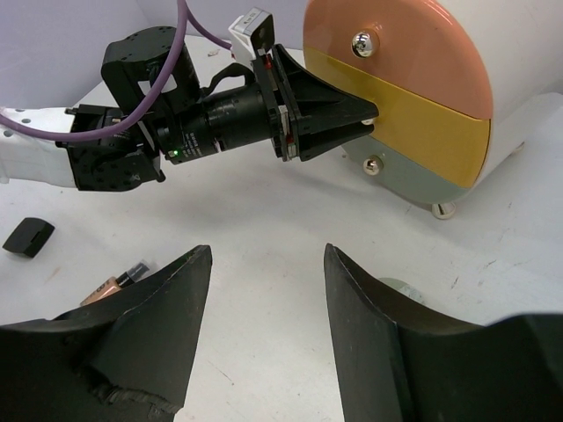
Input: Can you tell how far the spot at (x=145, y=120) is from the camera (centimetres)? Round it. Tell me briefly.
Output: The spot at (x=145, y=120) appears at a camera distance of 31 centimetres.
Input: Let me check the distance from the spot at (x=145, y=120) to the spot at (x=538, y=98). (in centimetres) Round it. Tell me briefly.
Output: The distance separating the spot at (x=145, y=120) and the spot at (x=538, y=98) is roughly 34 centimetres.
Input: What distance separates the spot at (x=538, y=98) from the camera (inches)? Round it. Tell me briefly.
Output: From the viewpoint of this photo, the spot at (x=538, y=98) is 11 inches away.
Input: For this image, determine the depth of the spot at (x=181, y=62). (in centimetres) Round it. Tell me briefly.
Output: The range from the camera to the spot at (x=181, y=62) is 28 centimetres.
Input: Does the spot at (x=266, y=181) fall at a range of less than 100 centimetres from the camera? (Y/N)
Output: Y
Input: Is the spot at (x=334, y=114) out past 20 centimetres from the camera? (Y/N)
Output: Y
